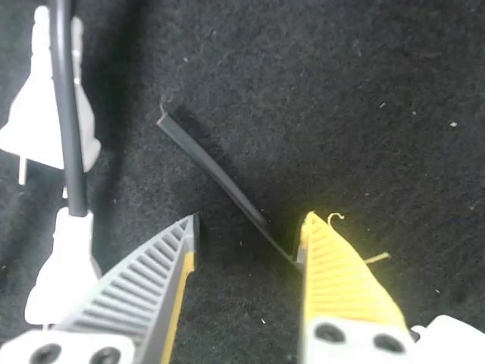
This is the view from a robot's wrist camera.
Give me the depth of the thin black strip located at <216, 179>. 11.2 cm
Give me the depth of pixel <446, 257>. 12.9 cm
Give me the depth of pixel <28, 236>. 11.5 cm
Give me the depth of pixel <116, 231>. 11.7 cm
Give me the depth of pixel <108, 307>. 8.0 cm
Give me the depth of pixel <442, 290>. 13.4 cm
